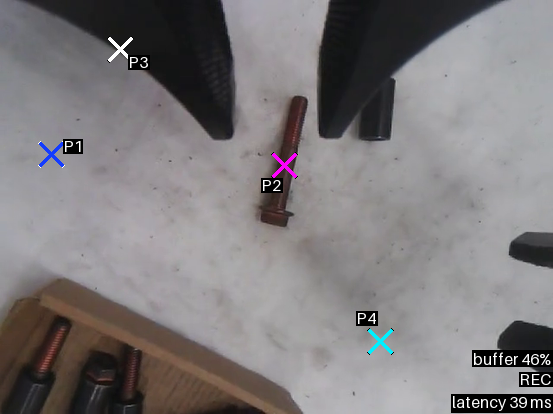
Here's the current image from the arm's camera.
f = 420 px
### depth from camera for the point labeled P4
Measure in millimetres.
Approximately 271 mm.

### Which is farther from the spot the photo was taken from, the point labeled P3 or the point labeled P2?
The point labeled P2.

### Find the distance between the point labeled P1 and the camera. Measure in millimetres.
Approximately 220 mm.

